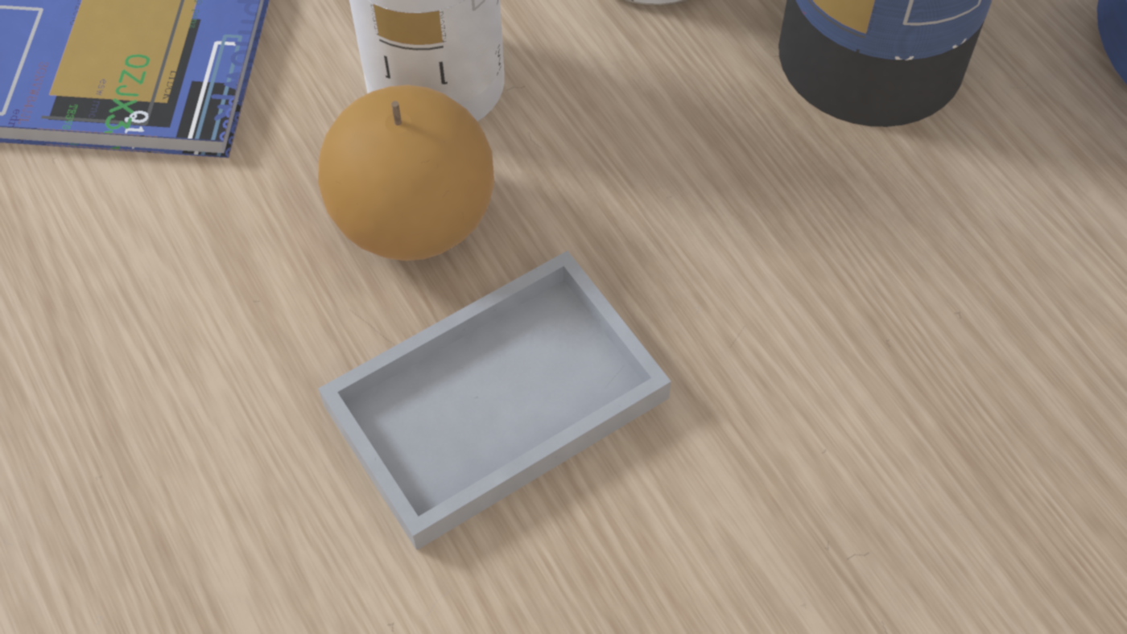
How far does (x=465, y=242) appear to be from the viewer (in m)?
0.532

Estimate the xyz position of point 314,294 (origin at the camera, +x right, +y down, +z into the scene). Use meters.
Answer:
(-0.092, -0.008, 0.520)

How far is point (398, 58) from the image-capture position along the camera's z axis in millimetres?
522

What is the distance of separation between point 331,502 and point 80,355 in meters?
0.111

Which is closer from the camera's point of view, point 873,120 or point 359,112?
point 359,112

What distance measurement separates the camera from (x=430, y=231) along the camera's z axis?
49.3 centimetres

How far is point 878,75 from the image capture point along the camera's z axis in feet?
1.749

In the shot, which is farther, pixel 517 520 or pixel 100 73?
pixel 100 73

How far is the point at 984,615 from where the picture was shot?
457 mm

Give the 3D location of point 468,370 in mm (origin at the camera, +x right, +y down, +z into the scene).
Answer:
(-34, 19, 501)

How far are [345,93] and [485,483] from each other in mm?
187

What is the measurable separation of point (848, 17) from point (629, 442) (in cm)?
17.5

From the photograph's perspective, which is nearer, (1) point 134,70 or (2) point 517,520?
(2) point 517,520

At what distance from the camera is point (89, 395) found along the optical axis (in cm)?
50.0

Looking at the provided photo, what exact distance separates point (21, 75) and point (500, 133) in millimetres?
191

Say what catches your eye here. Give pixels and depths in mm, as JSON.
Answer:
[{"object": "tray", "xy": [493, 397], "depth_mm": 495}]

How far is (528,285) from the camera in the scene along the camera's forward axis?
1.663 ft

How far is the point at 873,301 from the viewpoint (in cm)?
51.8
